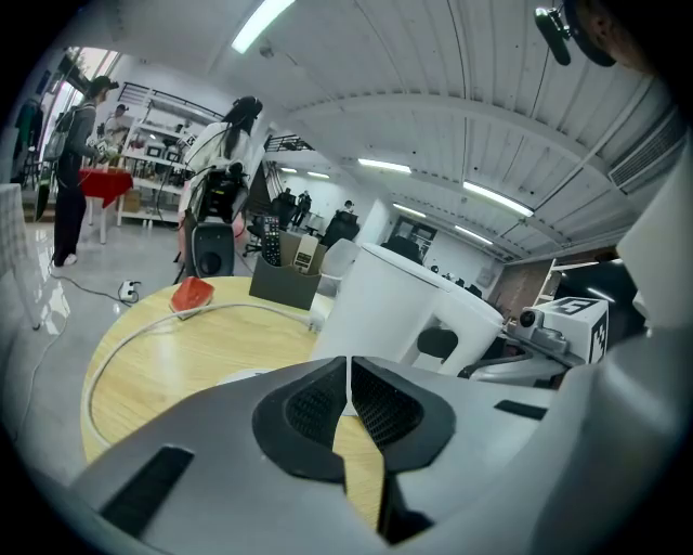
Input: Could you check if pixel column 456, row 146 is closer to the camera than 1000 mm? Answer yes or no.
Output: No
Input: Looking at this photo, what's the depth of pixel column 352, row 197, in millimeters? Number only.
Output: 4467
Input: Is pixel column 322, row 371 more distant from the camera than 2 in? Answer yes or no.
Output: Yes
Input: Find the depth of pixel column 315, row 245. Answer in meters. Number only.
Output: 0.405
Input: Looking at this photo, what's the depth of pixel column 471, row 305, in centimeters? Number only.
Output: 11.9
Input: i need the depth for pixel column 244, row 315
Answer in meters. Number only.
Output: 0.291
